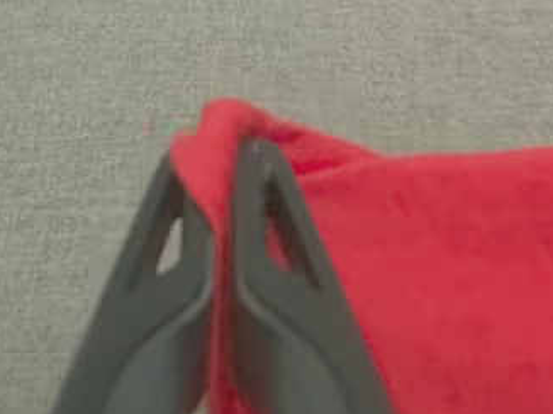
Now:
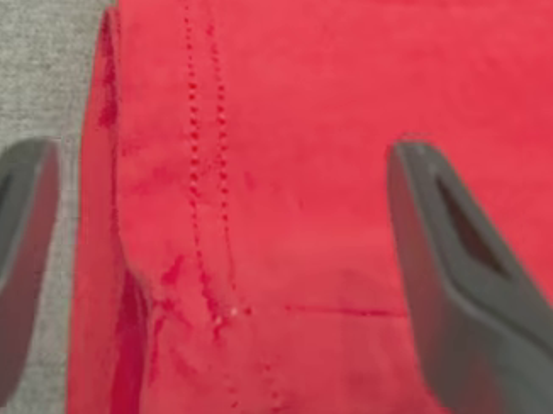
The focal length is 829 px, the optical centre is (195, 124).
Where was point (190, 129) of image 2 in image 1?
moved
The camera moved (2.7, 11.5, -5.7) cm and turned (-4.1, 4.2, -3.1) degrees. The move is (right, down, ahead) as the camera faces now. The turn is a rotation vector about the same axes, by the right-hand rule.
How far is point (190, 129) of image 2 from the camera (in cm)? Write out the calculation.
In image 1: it moved, so can't triangulate
Estimated depth ≈ 14.0 cm
